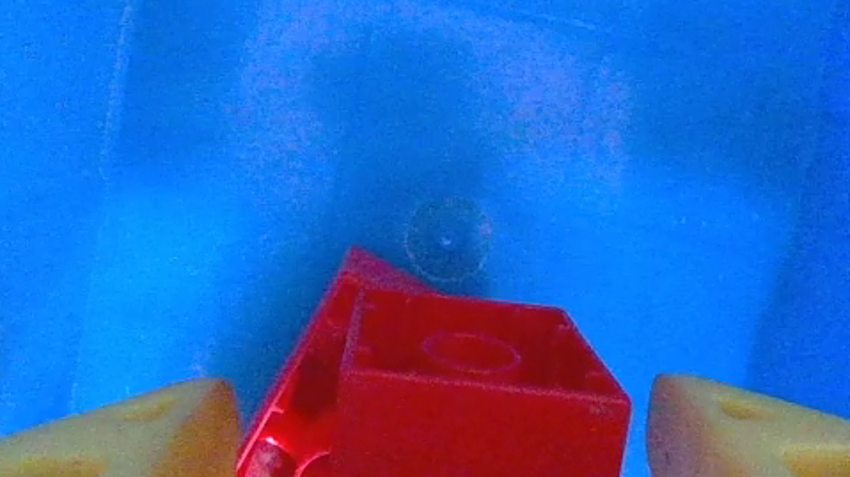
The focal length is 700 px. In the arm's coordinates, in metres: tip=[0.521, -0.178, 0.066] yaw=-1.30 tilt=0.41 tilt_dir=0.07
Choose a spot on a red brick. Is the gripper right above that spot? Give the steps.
Red brick: pixel (467, 445)
Spot straight below the gripper: (440, 417)
Gap right in the image ~ 0.001 m
Gap up in the image ~ 0.005 m, ignoring height (the point only appears below the landing spot because of the viewpoint)
Image right, in the arm's axes = (cos(yaw), sin(yaw)) = (cos(-1.30), sin(-1.30)) = (0.267, -0.964)
Image up, in the arm's axes = (-sin(yaw), cos(yaw)) = (0.964, 0.267)
Move = gap right * image right + gap up * image up = 0.001 * (0.267, -0.964) + 0.005 * (0.964, 0.267) = (0.005, 0.000) m
Goal = tip + move = (0.521, -0.178) + (0.005, 0.000) = (0.526, -0.178) m
Distance to move = sqrt(0.005**2 + 0.000**2) = 0.005 m
Lined up (within 0.02 m)? 0.005 < 0.02, so yes
